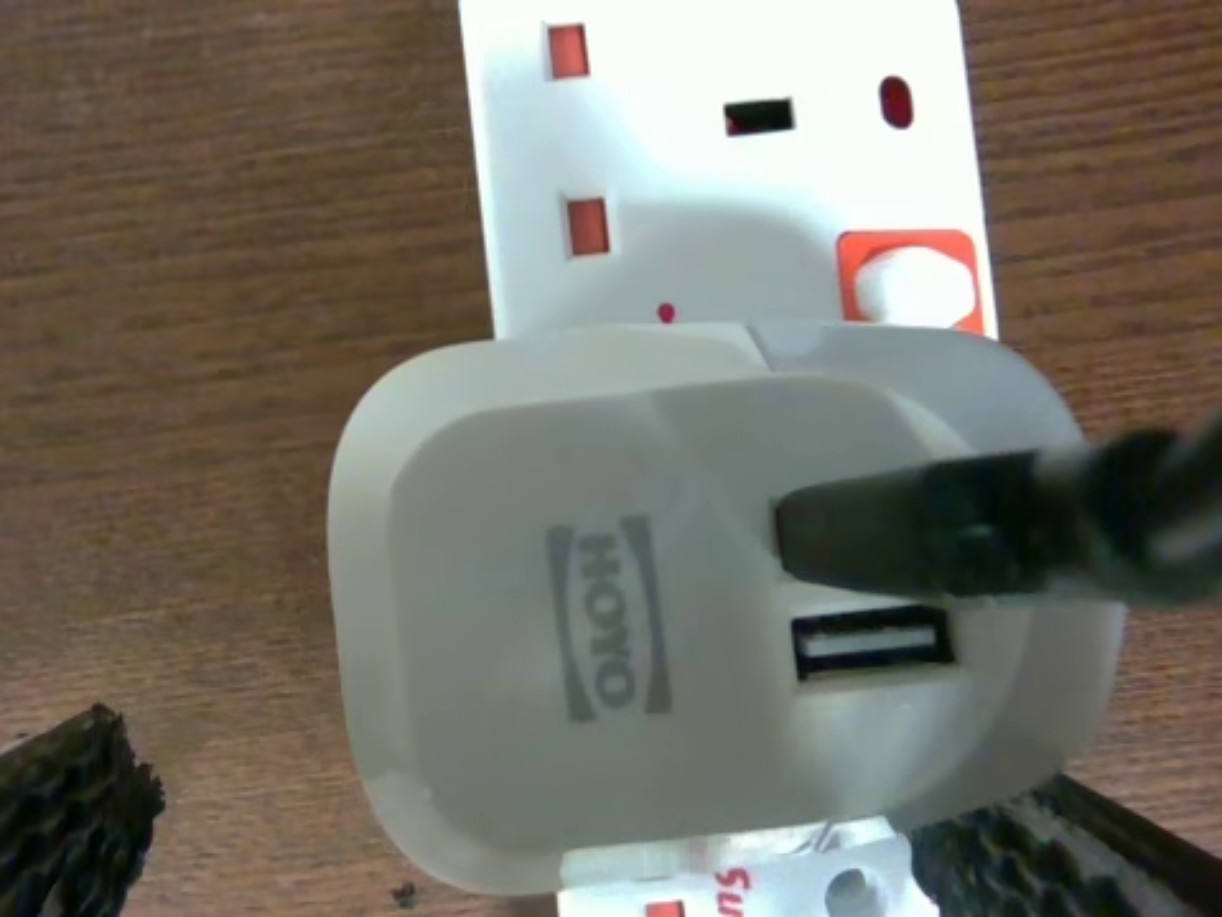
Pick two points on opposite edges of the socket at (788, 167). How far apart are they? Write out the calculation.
True span ≈ 6.9 cm
Edge pixels: (478, 169), (979, 166)
Apparent span = sqrt((979 - 478)^2 + (169 - 166)^2) = 501 px
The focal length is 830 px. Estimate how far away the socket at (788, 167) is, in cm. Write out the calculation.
Distance = focal length * true span / apparent span = 830 * 6.9 / 501 = 11.4 cm
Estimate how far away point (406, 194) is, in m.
0.138
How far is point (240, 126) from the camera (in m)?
0.139
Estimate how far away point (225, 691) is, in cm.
13.5
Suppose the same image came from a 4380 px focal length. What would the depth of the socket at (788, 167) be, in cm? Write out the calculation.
Distance = focal length * true span / apparent span = 4380 * 6.9 / 501 = 60.3 cm
